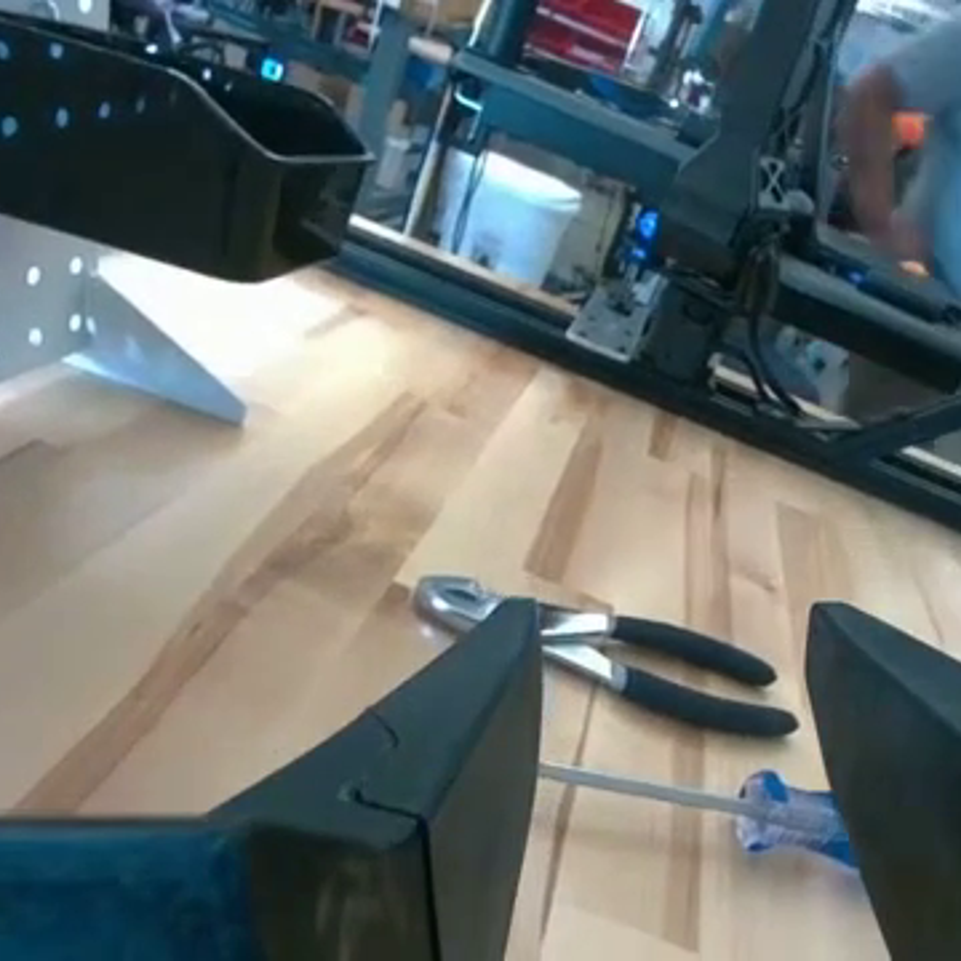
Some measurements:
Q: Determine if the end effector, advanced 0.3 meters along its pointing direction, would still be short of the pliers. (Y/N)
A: N
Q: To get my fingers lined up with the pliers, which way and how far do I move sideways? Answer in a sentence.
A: Taken left-right from the claw, the pliers is located 0.066 meters to the left.
